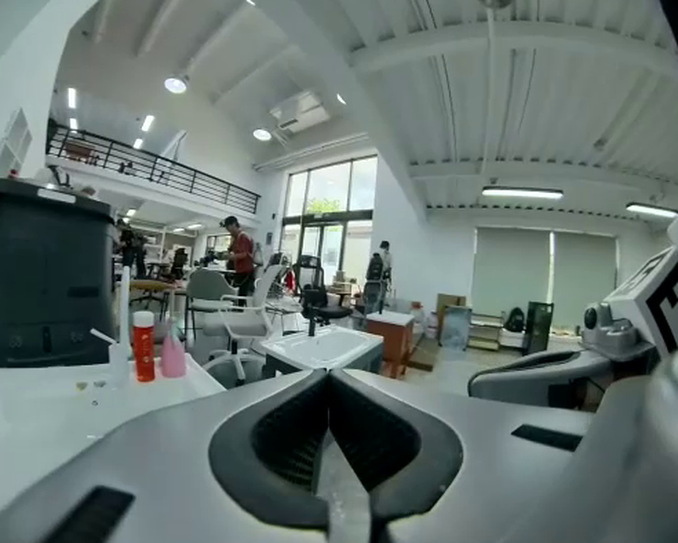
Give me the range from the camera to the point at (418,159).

Around 2.76 m

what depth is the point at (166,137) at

Around 4.01 m

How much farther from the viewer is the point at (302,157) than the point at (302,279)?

Around 3.17 m

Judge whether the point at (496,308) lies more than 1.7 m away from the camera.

Yes

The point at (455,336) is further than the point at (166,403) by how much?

Around 3.49 m

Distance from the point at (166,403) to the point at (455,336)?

Around 4.61 m

